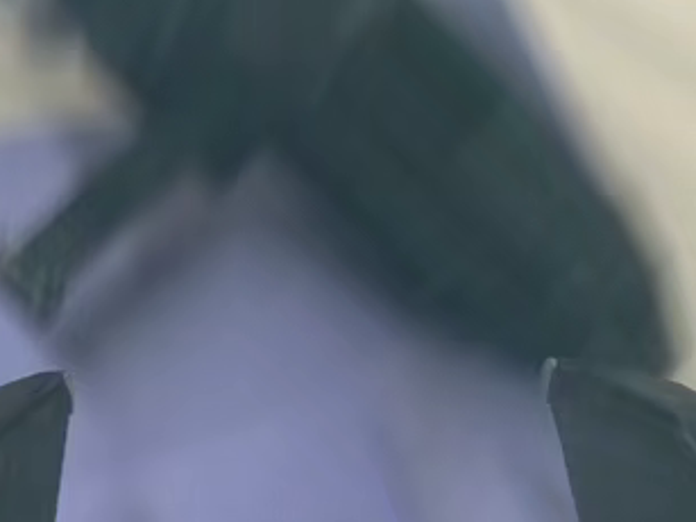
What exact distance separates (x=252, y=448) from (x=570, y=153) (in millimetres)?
68

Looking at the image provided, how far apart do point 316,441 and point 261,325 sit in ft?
0.070

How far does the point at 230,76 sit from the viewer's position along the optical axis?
119mm

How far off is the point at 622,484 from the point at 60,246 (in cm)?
8.0

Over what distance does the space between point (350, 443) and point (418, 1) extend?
68 mm

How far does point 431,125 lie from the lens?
0.439 feet

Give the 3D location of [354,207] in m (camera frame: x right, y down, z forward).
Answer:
(0.001, -0.008, 0.135)

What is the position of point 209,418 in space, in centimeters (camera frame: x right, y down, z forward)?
(-2.2, 2.5, 13.8)

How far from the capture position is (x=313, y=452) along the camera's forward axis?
138 mm

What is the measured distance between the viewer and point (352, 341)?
0.488ft

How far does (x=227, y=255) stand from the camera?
0.152m

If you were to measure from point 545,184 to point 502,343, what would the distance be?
0.025m

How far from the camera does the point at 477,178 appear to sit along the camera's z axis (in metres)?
0.135

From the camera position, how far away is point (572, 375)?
99mm

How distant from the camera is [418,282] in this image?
13.9 cm

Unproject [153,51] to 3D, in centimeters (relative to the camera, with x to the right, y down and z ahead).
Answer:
(-2.6, -2.8, 11.7)

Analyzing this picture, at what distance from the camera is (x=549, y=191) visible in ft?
0.457
